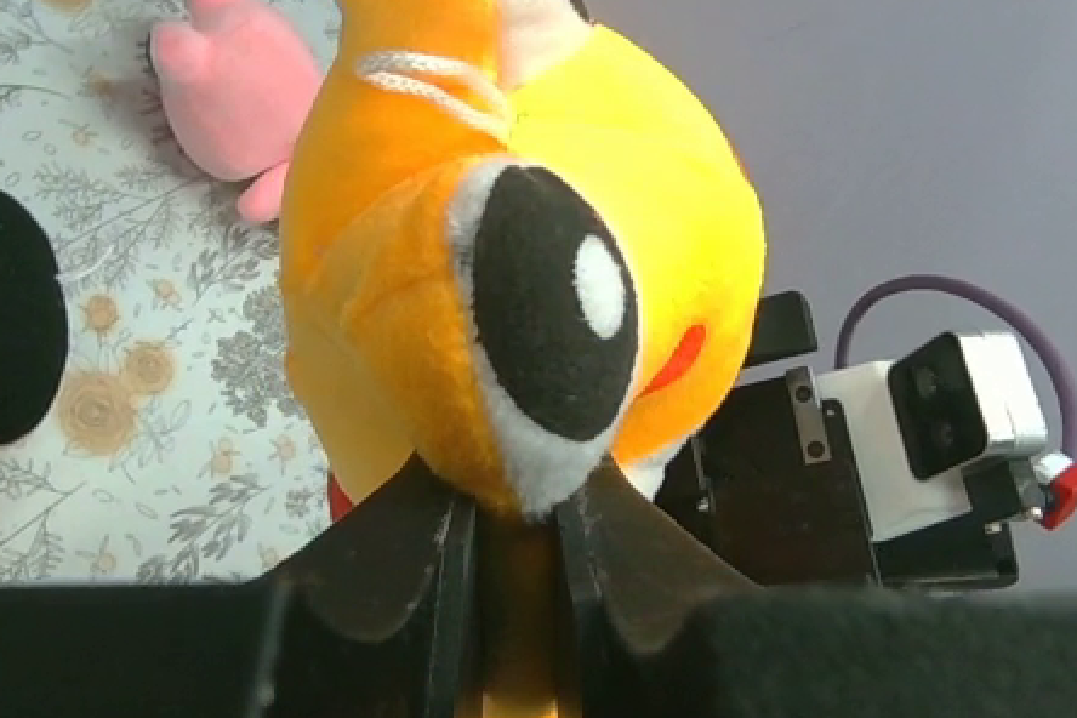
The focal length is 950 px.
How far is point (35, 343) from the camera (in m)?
0.39
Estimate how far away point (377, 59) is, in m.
0.12
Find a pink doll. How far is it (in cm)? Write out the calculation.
Position in the image: (236, 69)
Edge pixels: (177, 139), (297, 36)
Apparent span = √((297 - 177)² + (139 - 36)²) = 158 px
Physical span ≈ 9.6 cm
Depth = focal length × physical span / apparent span = 950 × 9.6 / 158 = 57.7 cm
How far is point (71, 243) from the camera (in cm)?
51.2
